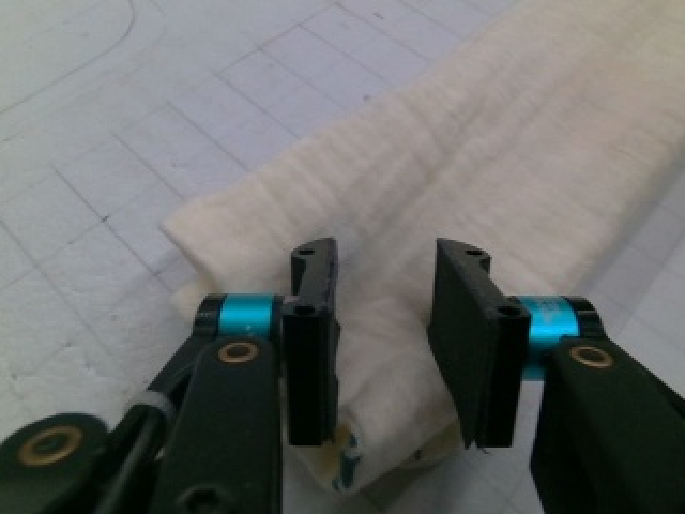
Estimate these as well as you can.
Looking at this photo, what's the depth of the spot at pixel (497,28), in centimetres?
17.1 centimetres
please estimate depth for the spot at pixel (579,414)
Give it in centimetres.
5.8 centimetres
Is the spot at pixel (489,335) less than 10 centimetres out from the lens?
Yes
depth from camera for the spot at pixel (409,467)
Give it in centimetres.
9.4 centimetres
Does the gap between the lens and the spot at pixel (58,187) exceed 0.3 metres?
No
